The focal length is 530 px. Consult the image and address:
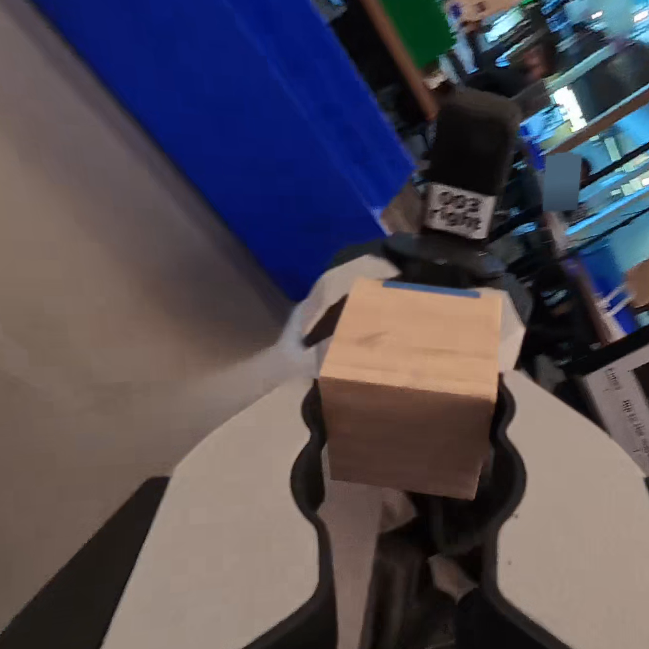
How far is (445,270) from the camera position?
0.303 m

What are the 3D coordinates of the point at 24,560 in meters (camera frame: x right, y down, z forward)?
(-0.109, 0.090, 0.208)

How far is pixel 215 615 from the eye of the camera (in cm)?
6.7

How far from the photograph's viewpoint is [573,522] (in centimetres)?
7.3

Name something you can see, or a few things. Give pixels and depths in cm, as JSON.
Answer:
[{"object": "wooden cube", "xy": [412, 388], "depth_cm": 11.1}]

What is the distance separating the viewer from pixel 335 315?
24.5 cm

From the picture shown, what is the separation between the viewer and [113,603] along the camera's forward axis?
0.232 ft

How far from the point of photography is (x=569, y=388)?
757 millimetres

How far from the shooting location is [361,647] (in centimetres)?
37.5

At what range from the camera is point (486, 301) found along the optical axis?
0.132m

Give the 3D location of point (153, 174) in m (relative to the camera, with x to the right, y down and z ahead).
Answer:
(-0.106, -0.092, 0.401)
